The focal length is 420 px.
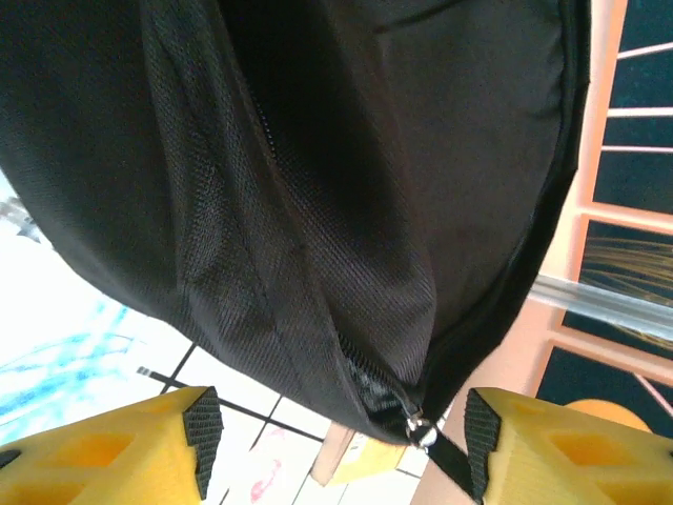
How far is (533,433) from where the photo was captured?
0.07 meters

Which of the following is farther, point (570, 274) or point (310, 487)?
point (570, 274)

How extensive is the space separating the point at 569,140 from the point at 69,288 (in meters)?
0.28

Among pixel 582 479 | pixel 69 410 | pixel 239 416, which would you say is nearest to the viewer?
pixel 582 479

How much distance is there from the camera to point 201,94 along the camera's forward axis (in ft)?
0.27

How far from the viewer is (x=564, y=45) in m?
0.24

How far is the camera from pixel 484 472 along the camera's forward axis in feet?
0.28

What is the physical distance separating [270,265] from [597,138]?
53.3cm

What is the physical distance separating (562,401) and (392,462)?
0.41m

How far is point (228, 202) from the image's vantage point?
0.09 m

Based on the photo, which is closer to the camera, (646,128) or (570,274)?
(646,128)

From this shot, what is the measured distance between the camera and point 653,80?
404mm

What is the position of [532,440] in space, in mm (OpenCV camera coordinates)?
(32, 30, 67)

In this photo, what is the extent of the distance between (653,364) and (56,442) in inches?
34.93

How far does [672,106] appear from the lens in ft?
1.37

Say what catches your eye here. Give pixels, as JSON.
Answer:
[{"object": "zip slider", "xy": [421, 427]}]

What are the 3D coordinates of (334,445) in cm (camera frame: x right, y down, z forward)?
(0.0, 16.6, 36.2)

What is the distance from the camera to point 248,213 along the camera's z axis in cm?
8.8
